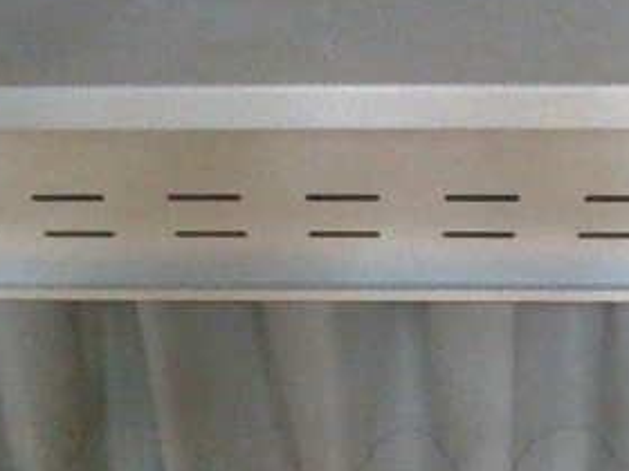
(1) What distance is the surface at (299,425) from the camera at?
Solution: roughly 76 centimeters
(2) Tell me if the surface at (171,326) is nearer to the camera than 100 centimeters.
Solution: yes
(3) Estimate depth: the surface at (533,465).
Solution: roughly 81 centimeters
